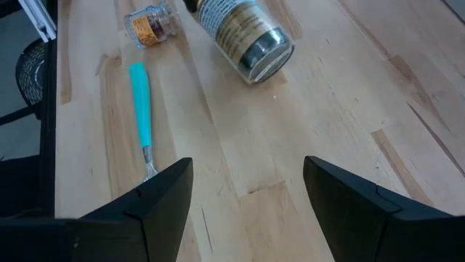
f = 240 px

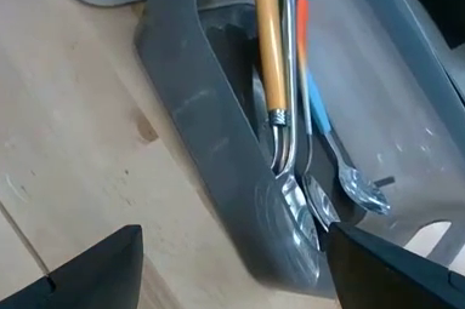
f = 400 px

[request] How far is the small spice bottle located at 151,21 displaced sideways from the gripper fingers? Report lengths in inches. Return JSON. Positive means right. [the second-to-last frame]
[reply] {"right_in": -4.1}
